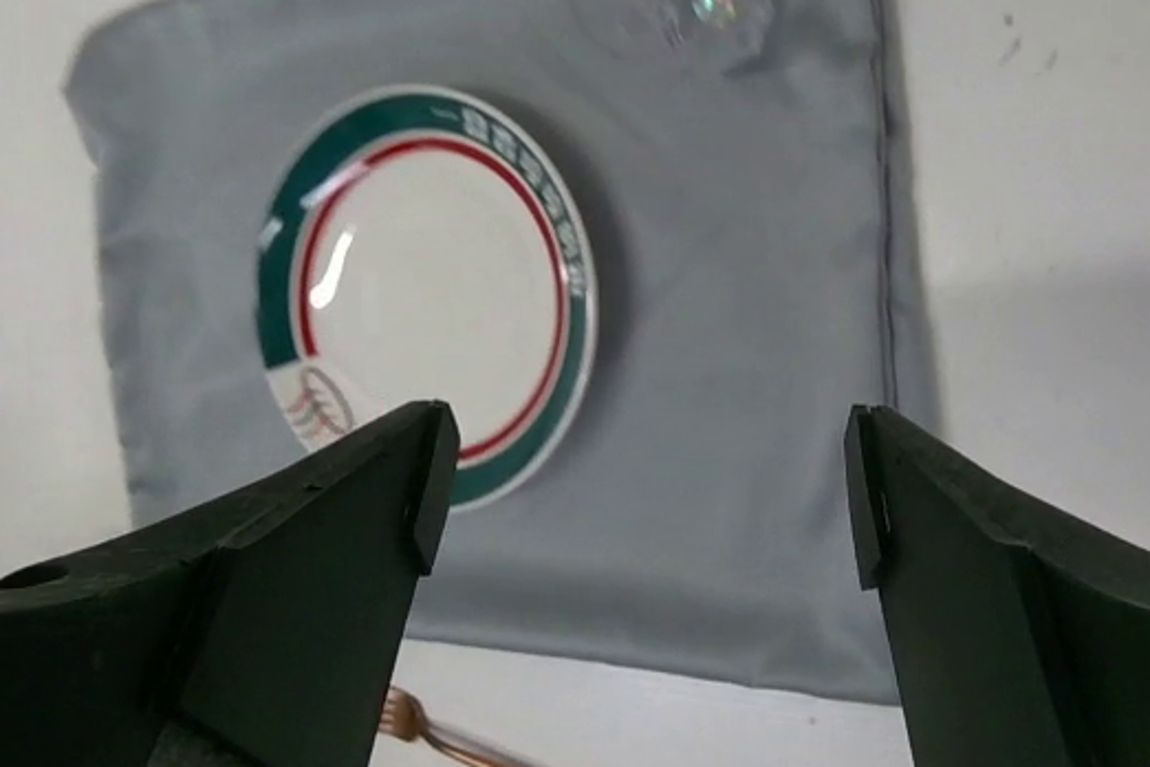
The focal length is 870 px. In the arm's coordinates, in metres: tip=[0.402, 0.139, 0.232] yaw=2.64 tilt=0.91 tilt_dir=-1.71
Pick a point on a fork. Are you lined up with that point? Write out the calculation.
Fork: at (404, 721)
Where the gripper would land if it went straight down: (886, 344)
Error right in the image ~ -0.249 m
Error up in the image ~ -0.207 m
Image right, in the arm's axes = (cos(yaw), sin(yaw)) = (cos(2.64), sin(2.64)) = (-0.877, 0.481)
Image up, in the arm's axes = (-sin(yaw), cos(yaw)) = (-0.481, -0.877)
Move = error right * image right + error up * image up = -0.249 * (-0.877, 0.481) + (-0.207) * (-0.481, -0.877) = (0.318, 0.062) m
Target = tip + move = (0.402, 0.139) + (0.318, 0.062) = (0.720, 0.201) m
Distance to move = sqrt(0.318**2 + 0.062**2) = 0.324 m
Lined up (within 0.02 m)? 0.324 >= 0.02, so no
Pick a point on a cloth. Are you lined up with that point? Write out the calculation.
Cloth: at (677, 541)
Where the gripper would land if it went straight down: (886, 344)
Error right in the image ~ -0.090 m
Error up in the image ~ -0.089 m
Image right, in the arm's axes = (cos(yaw), sin(yaw)) = (cos(2.64), sin(2.64)) = (-0.877, 0.481)
Image up, in the arm's axes = (-sin(yaw), cos(yaw)) = (-0.481, -0.877)
Move = error right * image right + error up * image up = -0.090 * (-0.877, 0.481) + (-0.089) * (-0.481, -0.877) = (0.122, 0.035) m
Target = tip + move = (0.402, 0.139) + (0.122, 0.035) = (0.524, 0.174) m
Distance to move = sqrt(0.122**2 + 0.035**2) = 0.127 m
Lined up (within 0.02 m)? 0.127 >= 0.02, so no
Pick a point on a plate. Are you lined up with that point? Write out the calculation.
Plate: at (428, 274)
Where the gripper would land if it went straight down: (886, 344)
Error right in the image ~ -0.219 m
Error up in the image ~ 0.027 m
Image right, in the arm's axes = (cos(yaw), sin(yaw)) = (cos(2.64), sin(2.64)) = (-0.877, 0.481)
Image up, in the arm's axes = (-sin(yaw), cos(yaw)) = (-0.481, -0.877)
Move = error right * image right + error up * image up = -0.219 * (-0.877, 0.481) + 0.027 * (-0.481, -0.877) = (0.179, -0.129) m
Target = tip + move = (0.402, 0.139) + (0.179, -0.129) = (0.581, 0.010) m
Distance to move = sqrt(0.179**2 + (-0.129)**2) = 0.221 m
Lined up (within 0.02 m)? 0.221 >= 0.02, so no
